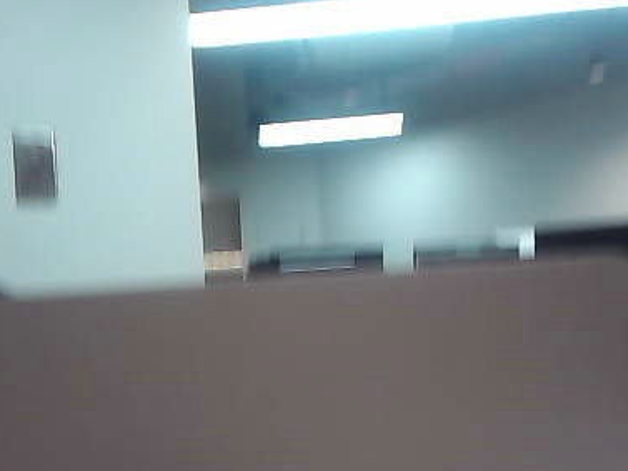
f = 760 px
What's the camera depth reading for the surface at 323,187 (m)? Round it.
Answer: 6.1 m.
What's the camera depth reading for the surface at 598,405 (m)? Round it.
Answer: 0.8 m.
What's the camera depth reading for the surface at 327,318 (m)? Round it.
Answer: 0.8 m.
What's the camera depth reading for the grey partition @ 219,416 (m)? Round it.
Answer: 0.8 m.
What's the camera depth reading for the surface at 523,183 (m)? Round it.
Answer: 5.6 m.
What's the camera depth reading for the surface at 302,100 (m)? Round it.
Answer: 6.3 m.
